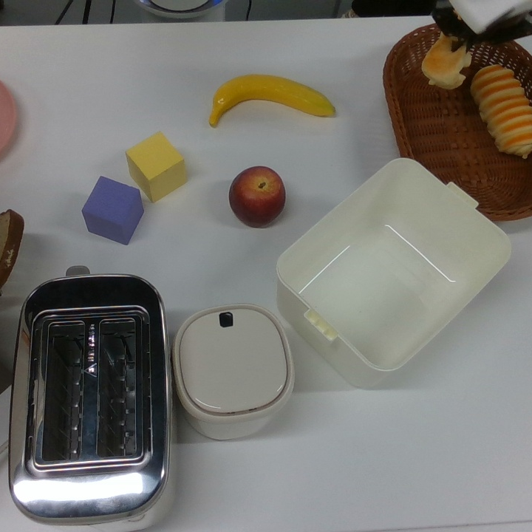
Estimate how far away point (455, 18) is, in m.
0.846
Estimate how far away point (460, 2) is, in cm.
69.1
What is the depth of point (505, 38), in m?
0.834
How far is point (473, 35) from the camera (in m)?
0.857
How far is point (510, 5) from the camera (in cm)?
68.0
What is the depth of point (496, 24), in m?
0.759
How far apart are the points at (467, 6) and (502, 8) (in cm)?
3.5
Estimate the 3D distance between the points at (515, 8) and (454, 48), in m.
0.194
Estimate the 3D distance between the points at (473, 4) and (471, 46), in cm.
20.2
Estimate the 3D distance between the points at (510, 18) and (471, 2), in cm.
9.0
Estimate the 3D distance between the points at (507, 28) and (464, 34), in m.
0.051
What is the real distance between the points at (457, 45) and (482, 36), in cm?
4.9
